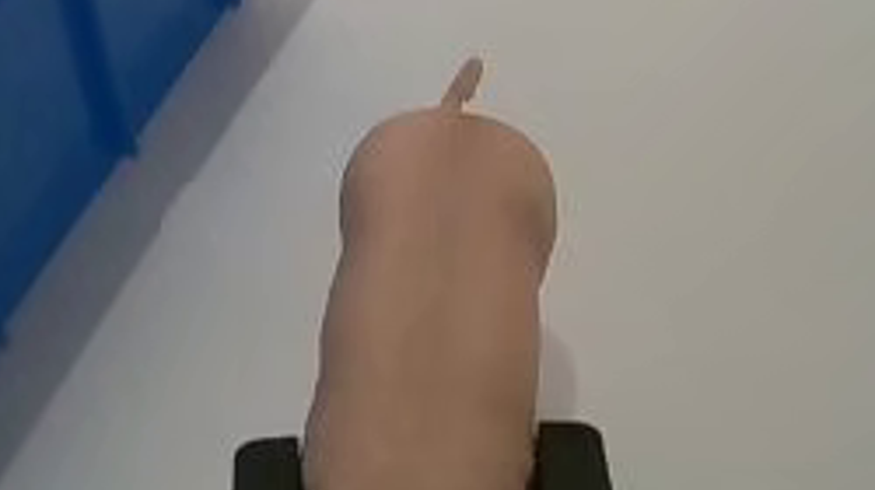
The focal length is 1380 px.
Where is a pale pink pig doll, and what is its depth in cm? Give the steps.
Location: (439, 299)
Endpoints: (313, 406), (533, 425)
Size in the image = √((533 − 313)² + (425 − 406)²) = 221 px
Actual size ≈ 2.7 cm
Distance from the camera = focal length × actual size ÷ size in the image = 1380 × 2.7 ÷ 221 = 16.9 cm
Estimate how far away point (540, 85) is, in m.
0.28
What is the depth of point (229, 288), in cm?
24.4
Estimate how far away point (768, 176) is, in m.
0.26
